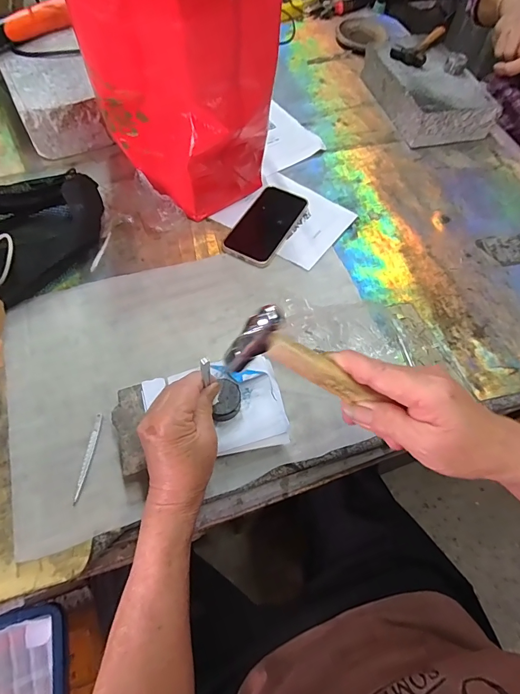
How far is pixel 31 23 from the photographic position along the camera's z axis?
58.4 cm

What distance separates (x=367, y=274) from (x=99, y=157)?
1.484ft

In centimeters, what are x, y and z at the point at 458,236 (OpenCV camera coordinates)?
(29.6, -16.5, 59.0)

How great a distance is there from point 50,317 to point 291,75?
63.5cm

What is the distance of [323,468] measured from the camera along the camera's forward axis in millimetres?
423

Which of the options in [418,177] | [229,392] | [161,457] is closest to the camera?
[161,457]

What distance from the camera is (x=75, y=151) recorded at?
61.3cm

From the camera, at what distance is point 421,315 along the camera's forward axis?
52.4 centimetres

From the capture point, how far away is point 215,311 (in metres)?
0.506

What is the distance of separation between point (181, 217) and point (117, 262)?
11.1 cm

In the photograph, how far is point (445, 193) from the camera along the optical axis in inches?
25.48

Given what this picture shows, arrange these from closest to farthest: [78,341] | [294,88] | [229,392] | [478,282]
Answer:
[229,392] → [78,341] → [478,282] → [294,88]

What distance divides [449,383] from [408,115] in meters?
0.609

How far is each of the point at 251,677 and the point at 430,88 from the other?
855 mm

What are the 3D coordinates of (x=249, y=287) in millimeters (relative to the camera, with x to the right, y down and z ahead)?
(-14, -79, 523)

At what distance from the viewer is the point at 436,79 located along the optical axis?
68.8 cm

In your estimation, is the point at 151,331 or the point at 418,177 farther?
the point at 418,177

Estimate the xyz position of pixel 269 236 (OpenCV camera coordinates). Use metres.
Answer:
(0.014, -0.155, 0.557)

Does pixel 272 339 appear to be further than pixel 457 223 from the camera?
No

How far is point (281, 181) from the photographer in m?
0.623

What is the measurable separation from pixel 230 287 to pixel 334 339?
152mm

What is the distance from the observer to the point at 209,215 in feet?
1.887

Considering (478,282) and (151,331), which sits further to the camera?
(478,282)
